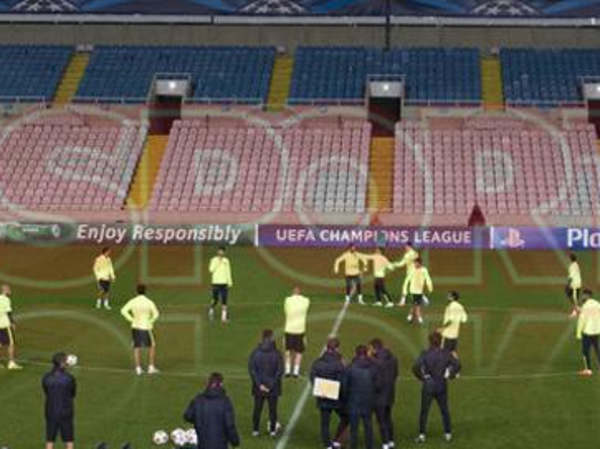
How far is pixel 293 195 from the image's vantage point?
5734 centimetres

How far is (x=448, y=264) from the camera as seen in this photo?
44876mm

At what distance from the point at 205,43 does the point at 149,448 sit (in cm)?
5529

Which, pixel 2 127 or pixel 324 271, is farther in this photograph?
pixel 2 127

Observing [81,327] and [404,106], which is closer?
[81,327]

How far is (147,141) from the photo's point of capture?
63.0 metres

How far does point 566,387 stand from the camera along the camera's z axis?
2248cm

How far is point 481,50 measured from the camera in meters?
69.6

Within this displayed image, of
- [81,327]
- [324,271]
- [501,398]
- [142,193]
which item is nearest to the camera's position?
[501,398]

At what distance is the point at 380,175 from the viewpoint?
59.2m

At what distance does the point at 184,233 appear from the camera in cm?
5138

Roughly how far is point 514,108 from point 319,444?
47.5 meters

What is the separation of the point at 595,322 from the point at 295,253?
2545 centimetres

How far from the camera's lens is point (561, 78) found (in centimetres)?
6561

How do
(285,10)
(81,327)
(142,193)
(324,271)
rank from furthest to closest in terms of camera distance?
1. (285,10)
2. (142,193)
3. (324,271)
4. (81,327)

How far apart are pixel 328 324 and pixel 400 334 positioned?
2.34 m

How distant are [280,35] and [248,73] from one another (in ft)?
15.5

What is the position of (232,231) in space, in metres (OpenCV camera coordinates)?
(-2.91, 0.32, 50.99)

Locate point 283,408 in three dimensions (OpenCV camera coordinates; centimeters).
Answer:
(-29, 320, 2054)

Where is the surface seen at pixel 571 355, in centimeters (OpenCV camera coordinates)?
(599, 290, 2591)

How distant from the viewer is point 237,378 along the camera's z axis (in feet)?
76.0

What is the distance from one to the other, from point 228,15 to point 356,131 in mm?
12241
